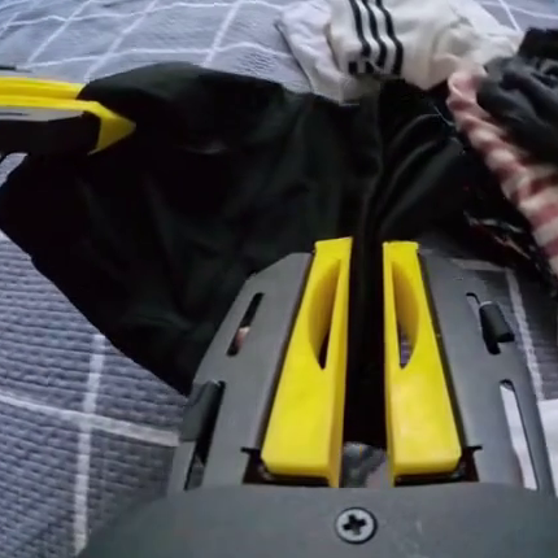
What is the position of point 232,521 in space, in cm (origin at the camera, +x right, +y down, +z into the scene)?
(-0.9, 3.7, 5.1)

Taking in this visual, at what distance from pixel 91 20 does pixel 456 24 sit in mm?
682

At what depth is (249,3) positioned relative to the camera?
1.822 feet

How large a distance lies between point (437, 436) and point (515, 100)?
31.1cm

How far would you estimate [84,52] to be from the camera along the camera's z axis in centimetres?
52.7

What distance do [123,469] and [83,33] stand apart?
2.341ft

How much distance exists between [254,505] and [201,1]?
2.516 ft

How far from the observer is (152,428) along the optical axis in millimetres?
285

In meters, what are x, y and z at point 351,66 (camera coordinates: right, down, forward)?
(0.073, -0.244, 0.373)

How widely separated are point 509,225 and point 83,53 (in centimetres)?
69.5

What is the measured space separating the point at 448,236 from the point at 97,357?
1.131 ft

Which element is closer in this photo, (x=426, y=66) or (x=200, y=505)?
(x=200, y=505)

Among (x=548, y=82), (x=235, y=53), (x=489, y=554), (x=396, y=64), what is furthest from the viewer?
(x=235, y=53)

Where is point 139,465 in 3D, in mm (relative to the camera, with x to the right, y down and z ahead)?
(-119, 148, 274)

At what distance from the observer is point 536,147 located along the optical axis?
0.803 ft

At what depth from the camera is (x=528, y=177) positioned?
253 millimetres

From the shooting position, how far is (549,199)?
0.24 m

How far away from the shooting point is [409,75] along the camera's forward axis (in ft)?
1.14

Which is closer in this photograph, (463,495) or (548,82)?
(463,495)

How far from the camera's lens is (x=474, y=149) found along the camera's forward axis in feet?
0.95

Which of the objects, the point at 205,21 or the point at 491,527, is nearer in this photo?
the point at 491,527

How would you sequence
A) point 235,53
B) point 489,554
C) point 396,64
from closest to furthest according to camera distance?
point 489,554
point 396,64
point 235,53

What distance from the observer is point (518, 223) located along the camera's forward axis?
0.934 ft
